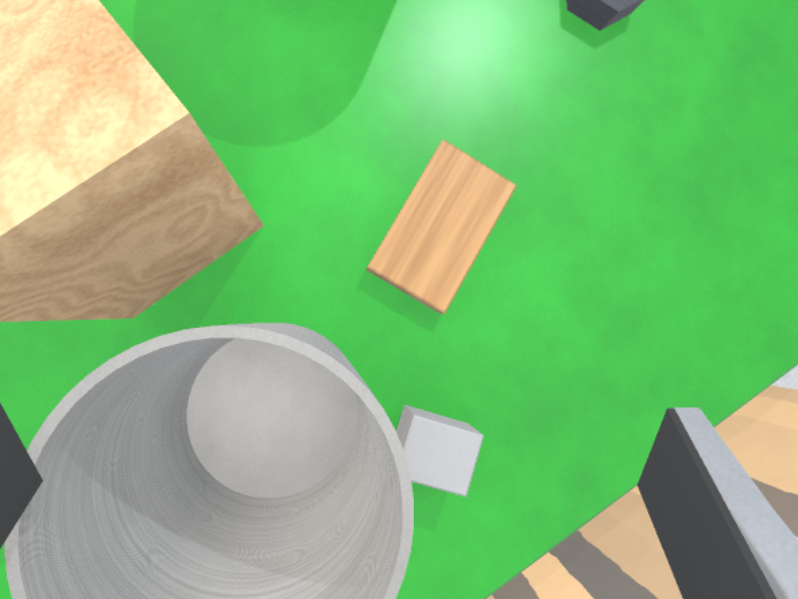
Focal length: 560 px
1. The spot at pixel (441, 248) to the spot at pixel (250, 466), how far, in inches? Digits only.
4.6
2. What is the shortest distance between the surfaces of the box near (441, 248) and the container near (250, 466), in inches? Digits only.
1.3
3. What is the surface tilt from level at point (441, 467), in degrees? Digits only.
0
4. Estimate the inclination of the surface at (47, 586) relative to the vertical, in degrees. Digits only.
0
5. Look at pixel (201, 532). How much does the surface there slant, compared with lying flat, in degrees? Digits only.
89
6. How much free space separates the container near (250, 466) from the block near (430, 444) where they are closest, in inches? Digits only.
0.6
